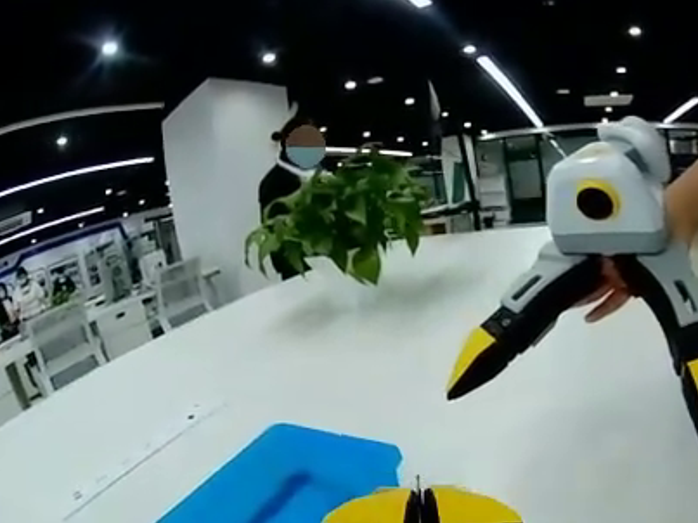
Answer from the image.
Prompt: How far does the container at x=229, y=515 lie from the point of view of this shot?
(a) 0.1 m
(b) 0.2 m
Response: b

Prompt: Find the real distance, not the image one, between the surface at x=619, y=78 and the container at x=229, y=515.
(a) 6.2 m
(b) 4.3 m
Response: a

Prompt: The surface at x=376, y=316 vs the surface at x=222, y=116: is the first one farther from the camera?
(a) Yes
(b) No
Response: b

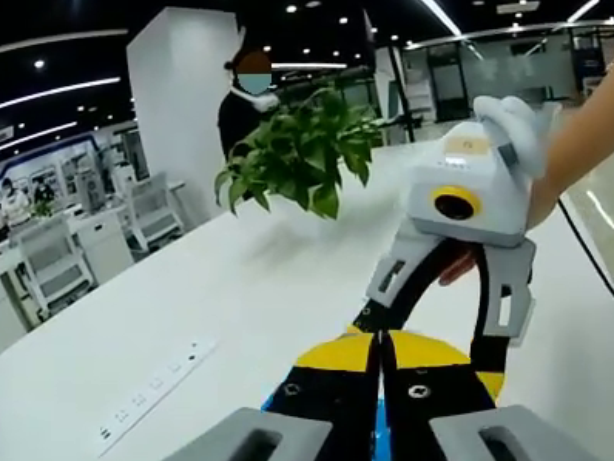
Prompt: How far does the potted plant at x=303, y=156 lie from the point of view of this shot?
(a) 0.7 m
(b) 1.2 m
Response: a

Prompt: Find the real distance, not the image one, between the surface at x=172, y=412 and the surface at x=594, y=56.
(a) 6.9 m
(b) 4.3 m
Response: a

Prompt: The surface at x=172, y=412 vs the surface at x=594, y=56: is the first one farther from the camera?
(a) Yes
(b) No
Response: b

